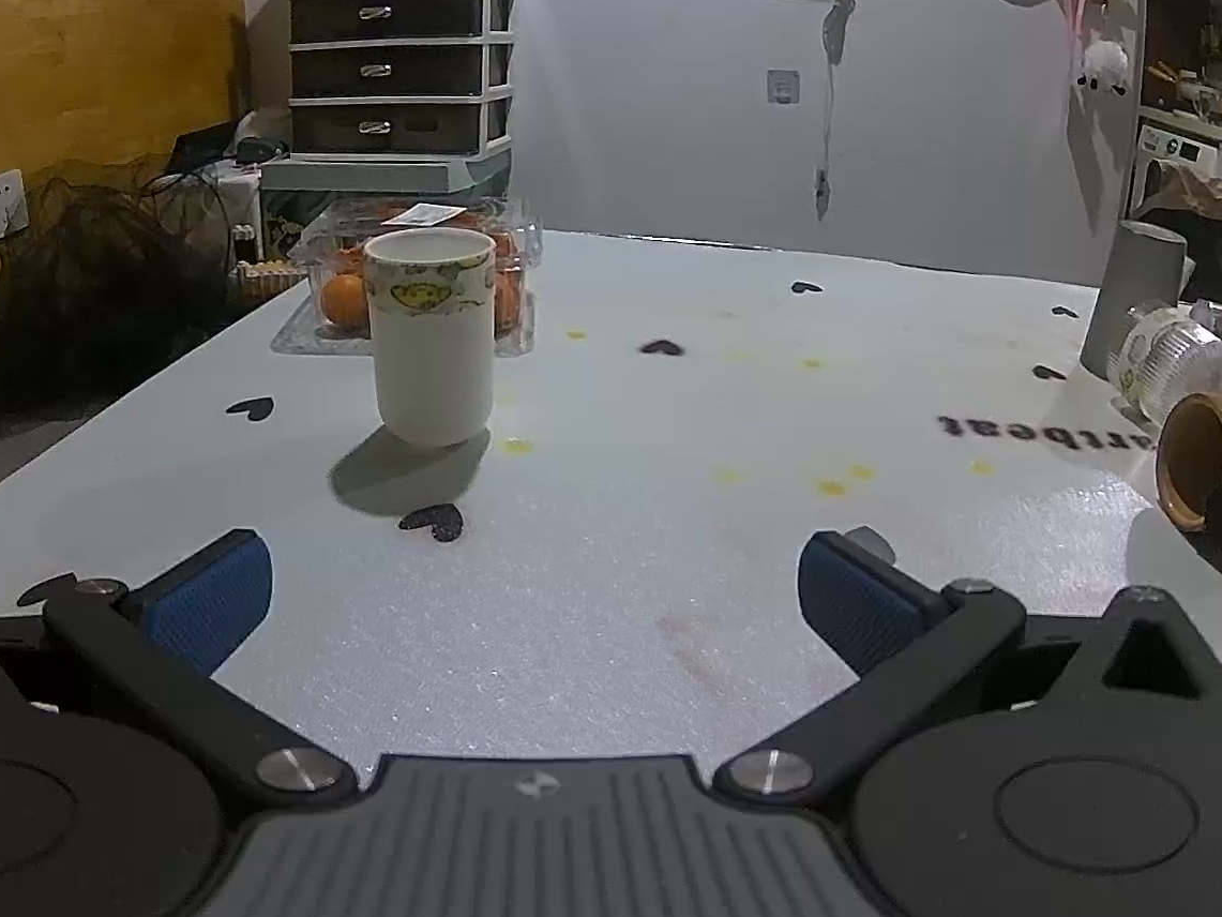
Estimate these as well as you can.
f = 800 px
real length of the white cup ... 0.111 m
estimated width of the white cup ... 0.060 m
